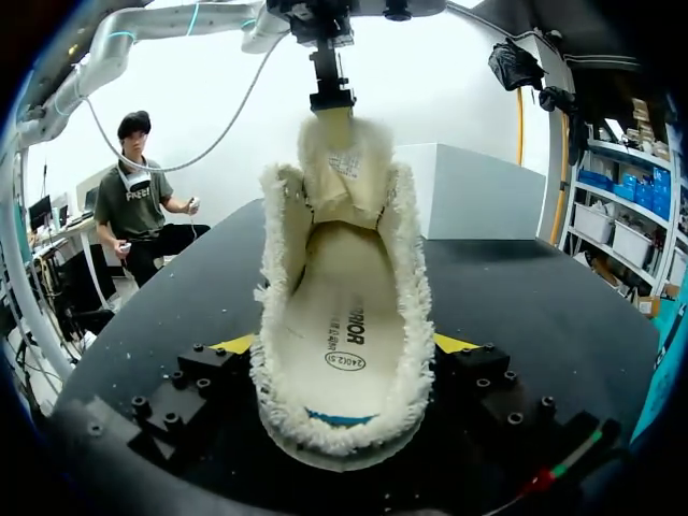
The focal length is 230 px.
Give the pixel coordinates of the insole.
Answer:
[344,323]

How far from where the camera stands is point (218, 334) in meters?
0.131

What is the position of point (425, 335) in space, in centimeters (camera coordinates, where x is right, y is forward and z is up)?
(2.8, 7.4, -2.9)

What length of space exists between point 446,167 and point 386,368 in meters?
0.284

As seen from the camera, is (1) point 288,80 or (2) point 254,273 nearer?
(2) point 254,273

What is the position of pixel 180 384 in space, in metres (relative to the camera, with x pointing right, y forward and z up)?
(-0.058, 0.053, -0.045)

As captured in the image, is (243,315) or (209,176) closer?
(243,315)

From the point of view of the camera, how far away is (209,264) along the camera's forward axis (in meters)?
0.226

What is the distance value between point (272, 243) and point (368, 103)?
154.6cm

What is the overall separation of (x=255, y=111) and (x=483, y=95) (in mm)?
1686

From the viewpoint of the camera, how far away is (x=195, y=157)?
1286mm

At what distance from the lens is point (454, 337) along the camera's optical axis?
138 millimetres

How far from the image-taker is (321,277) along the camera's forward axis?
0.444 ft

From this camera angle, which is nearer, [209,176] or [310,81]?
[310,81]

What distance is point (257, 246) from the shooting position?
279mm

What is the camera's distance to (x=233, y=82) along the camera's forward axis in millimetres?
1095

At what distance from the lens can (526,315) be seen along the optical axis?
150 millimetres

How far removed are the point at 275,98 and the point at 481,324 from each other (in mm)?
1641

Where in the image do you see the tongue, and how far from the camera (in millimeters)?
[342,161], 131 millimeters
